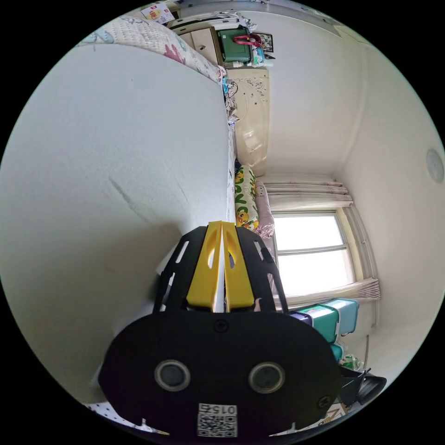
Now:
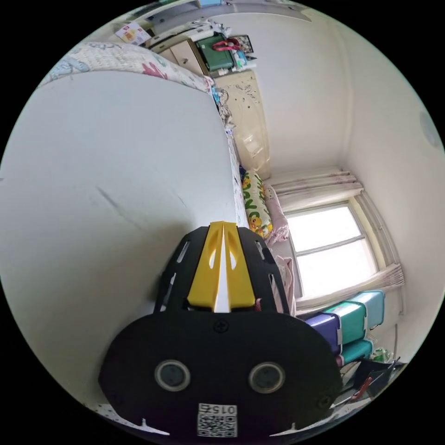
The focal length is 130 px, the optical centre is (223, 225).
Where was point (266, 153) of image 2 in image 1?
[264, 151]
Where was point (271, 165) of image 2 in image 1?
[266, 163]
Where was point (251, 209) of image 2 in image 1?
[241, 204]
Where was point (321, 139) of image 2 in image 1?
[321, 147]
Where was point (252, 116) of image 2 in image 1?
[257, 112]
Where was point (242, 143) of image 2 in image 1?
[241, 137]
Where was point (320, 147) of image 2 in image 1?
[318, 154]
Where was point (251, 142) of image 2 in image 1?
[250, 137]
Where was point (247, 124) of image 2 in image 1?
[250, 120]
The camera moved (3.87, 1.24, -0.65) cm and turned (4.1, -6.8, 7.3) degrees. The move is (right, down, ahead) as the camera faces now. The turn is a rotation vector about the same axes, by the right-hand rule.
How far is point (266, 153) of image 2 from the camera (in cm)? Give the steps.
Same point in image 1: (264, 151)
Lens distortion: too large to triangulate
Depth ≈ 233.5 cm
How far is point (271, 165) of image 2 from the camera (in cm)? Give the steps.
Same point in image 1: (266, 163)
Lens distortion: too large to triangulate
Depth ≈ 259.2 cm
